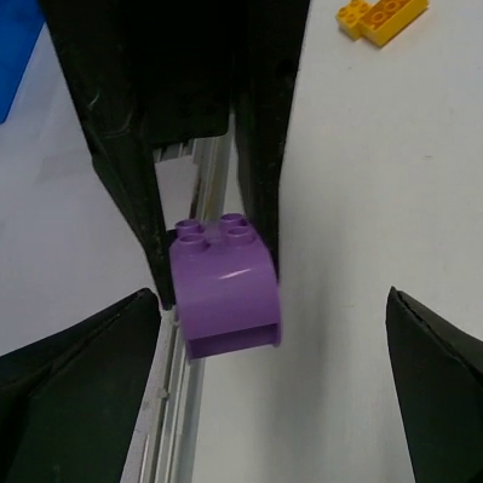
Question: If the purple brick at pixel (225,285) were slid straight toward the yellow brick at pixel (406,3), would it move right or left across the image?
Answer: right

Question: Is the sign of range_to(the yellow brick at pixel (406,3)) minus range_to(the purple brick at pixel (225,285)) positive or negative?
Answer: positive

Question: A laser rangefinder at the camera fires one pulse that strikes both the yellow brick at pixel (406,3) and the purple brick at pixel (225,285). Does the reflection off the yellow brick at pixel (406,3) come back later?
Answer: yes

